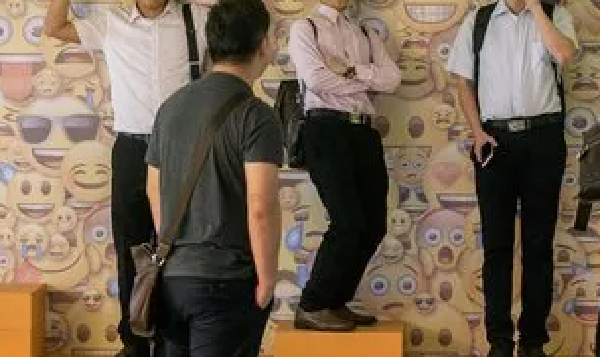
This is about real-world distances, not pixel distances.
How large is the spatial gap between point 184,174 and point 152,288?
0.34 metres

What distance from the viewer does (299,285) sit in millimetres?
8767

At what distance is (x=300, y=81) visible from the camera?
328 inches

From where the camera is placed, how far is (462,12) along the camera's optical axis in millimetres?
8697

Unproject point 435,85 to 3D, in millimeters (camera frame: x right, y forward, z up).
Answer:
(617, 8719, 423)

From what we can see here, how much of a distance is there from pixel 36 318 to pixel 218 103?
3177 mm

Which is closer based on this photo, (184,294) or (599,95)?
(184,294)

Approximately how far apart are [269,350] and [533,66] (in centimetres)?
178

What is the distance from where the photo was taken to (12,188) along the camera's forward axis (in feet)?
28.7

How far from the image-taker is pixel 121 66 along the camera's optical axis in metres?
8.33

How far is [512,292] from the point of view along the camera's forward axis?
8460 mm

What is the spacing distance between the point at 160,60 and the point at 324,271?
1159 mm

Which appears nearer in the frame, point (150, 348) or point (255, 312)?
point (255, 312)

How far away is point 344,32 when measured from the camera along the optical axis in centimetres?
834

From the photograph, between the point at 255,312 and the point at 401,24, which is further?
the point at 401,24

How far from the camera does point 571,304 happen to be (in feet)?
28.9

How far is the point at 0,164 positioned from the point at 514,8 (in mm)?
2427

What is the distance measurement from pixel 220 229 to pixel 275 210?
17 centimetres

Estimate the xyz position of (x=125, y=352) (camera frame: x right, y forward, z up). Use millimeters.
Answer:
(-768, 8442, -763)

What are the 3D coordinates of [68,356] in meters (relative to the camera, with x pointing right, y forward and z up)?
(-1.05, 8.71, -0.80)

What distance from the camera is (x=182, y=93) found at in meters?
5.61
